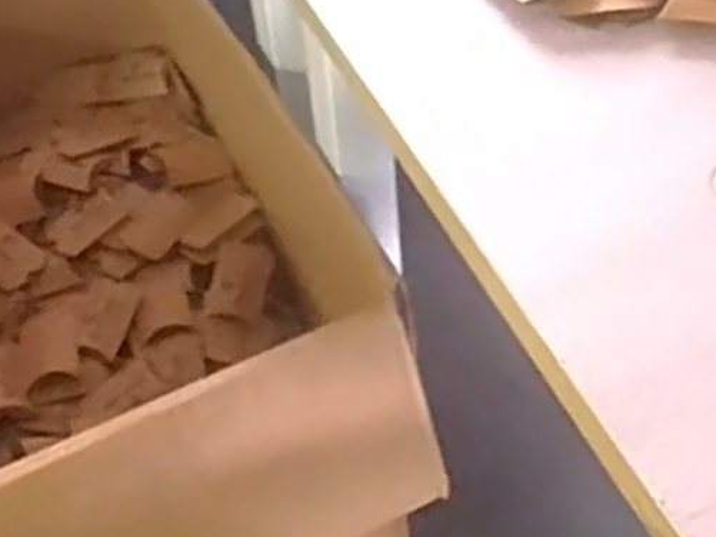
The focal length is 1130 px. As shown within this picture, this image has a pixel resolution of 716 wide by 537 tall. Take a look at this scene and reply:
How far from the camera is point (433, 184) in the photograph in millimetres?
535

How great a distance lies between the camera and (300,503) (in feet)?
2.877

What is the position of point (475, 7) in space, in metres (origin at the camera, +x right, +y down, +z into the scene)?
(0.064, -0.142, 0.606)

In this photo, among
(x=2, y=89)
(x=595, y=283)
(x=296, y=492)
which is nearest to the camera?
(x=595, y=283)

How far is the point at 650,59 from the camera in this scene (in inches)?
22.66

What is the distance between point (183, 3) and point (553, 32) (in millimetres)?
805

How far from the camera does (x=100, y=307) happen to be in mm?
1158

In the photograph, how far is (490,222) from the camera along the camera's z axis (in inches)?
20.41

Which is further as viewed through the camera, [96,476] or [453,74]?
[96,476]

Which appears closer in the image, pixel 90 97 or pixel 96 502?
pixel 96 502

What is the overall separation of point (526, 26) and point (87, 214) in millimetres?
742

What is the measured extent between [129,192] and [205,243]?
10.4 cm

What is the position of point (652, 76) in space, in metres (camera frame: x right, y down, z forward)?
(0.149, -0.097, 0.567)

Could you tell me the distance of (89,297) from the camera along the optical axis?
3.856 feet

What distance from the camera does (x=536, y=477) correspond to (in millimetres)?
1184

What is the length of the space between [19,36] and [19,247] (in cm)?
25.1

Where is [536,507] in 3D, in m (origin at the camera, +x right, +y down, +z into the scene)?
(0.182, 0.242, 1.178)

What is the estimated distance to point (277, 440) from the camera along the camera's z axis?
845 millimetres

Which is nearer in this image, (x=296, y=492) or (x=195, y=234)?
(x=296, y=492)

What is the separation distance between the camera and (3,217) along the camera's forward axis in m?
1.244

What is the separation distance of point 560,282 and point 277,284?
707mm

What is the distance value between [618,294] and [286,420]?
1.298 feet

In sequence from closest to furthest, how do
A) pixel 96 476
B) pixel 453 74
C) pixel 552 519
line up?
pixel 453 74 < pixel 96 476 < pixel 552 519
